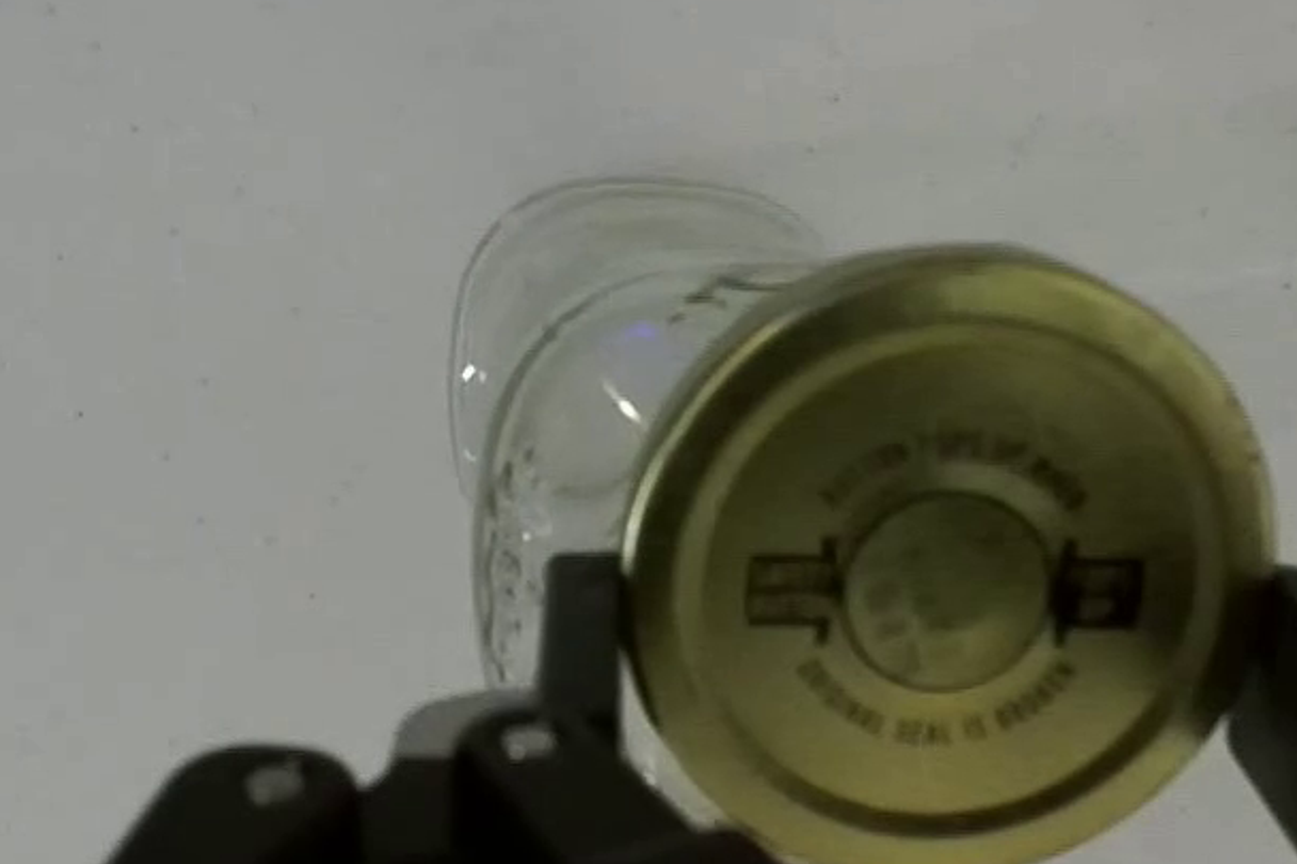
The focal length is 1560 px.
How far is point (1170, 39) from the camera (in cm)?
34.3
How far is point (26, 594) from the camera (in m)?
0.34
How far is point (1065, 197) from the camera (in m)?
0.35
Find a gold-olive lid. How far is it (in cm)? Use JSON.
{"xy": [952, 485], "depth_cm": 15.4}
